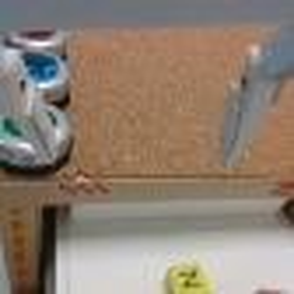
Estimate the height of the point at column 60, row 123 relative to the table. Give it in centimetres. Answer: about 3.7 cm
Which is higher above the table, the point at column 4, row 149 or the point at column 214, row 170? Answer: the point at column 4, row 149
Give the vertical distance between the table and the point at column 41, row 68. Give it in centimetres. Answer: about 3.6 cm
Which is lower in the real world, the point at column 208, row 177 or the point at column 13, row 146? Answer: the point at column 208, row 177
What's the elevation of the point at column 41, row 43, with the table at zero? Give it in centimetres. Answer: about 3.9 cm
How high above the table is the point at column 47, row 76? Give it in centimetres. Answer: about 4.0 cm
